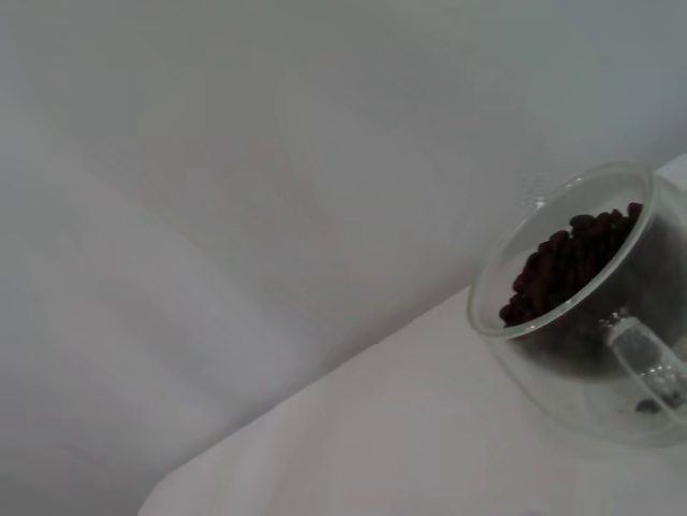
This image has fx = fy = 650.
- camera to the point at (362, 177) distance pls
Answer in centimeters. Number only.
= 45.3
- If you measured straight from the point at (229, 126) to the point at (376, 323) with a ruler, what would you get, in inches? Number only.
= 8.0
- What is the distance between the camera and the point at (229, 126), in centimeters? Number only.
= 45.3
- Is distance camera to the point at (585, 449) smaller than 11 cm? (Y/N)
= N
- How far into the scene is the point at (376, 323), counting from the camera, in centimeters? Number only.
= 54.5
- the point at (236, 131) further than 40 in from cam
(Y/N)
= N
